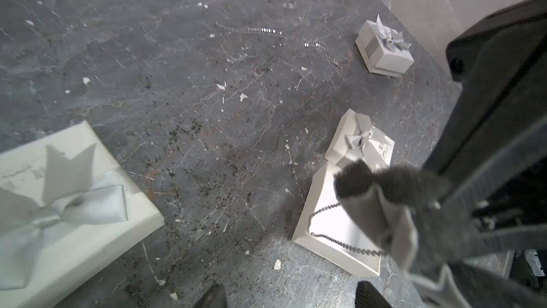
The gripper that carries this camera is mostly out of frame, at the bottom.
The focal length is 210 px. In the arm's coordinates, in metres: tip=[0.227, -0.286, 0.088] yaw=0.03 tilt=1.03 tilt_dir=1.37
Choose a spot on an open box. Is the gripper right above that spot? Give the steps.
Open box: pixel (342, 261)
Where the gripper would land: (254, 300)
Error right in the image ≈ 0.073 m
Error up in the image ≈ 0.028 m
Image right, in the arm's axes = (cos(yaw), sin(yaw)) = (cos(0.03), sin(0.03)) = (1.000, 0.030)
Image up, in the arm's axes = (-sin(yaw), cos(yaw)) = (-0.030, 1.000)
Move = error right * image right + error up * image up = 0.073 * (1.000, 0.030) + 0.028 * (-0.030, 1.000) = (0.072, 0.030) m
New position = tip + move = (0.227, -0.286) + (0.072, 0.030) = (0.299, -0.256) m
Length of the move = sqrt(0.072^2 + 0.030^2) = 0.078 m
Lined up (within 0.02 m)? 0.078 >= 0.02, so no
